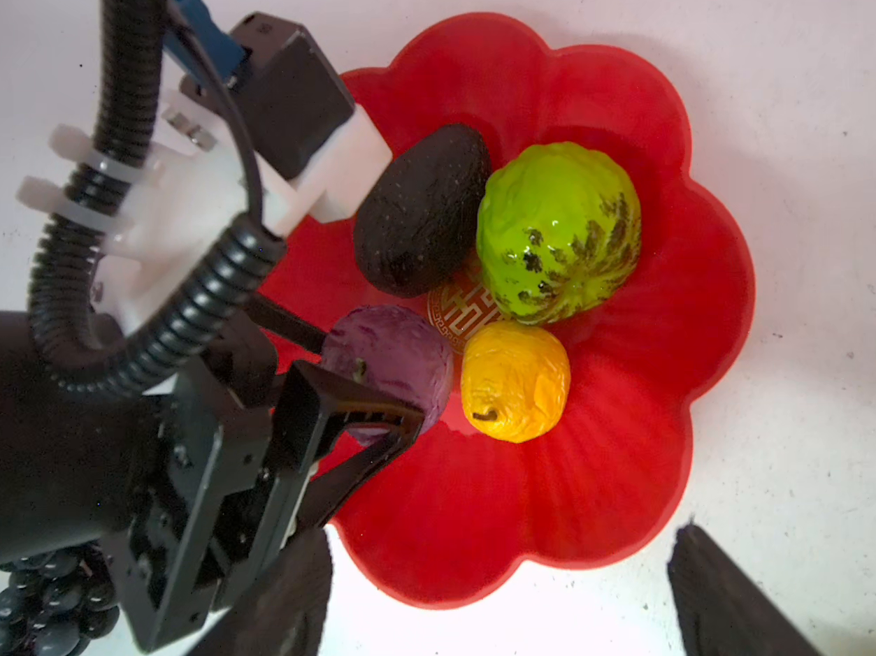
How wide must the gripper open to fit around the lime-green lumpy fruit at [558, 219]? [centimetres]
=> roughly 7 centimetres
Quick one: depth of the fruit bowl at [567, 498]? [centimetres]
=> roughly 21 centimetres
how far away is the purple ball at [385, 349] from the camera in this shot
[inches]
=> roughly 8 inches
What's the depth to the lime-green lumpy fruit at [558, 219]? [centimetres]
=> roughly 18 centimetres
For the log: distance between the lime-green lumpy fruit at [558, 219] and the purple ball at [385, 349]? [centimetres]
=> roughly 9 centimetres
